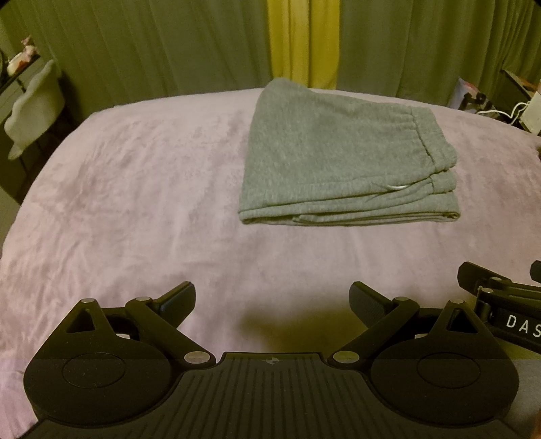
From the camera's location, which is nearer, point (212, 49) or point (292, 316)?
point (292, 316)

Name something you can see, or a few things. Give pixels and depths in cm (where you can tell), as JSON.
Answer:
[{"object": "pink blanket", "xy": [135, 202], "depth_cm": 40.7}, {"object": "white chair", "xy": [33, 108]}]

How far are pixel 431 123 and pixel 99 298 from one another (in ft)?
2.075

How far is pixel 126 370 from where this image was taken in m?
0.050

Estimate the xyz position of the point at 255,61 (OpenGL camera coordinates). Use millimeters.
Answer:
(-82, 810, -1075)

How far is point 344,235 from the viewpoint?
0.363 meters

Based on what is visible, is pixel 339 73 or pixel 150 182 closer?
pixel 150 182

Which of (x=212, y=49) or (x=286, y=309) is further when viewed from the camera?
(x=212, y=49)

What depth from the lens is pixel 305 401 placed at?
46mm

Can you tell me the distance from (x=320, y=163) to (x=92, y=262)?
410 millimetres

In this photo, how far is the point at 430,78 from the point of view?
1017 millimetres

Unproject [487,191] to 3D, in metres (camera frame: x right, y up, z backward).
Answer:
(0.438, 0.068, -0.375)

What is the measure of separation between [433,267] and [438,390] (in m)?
0.345

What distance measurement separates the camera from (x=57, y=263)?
1.156 feet

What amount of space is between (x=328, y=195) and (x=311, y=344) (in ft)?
0.635

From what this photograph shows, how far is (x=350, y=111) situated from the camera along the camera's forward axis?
41.6cm

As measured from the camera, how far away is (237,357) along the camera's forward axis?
0.061 m

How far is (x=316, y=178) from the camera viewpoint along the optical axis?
346 mm
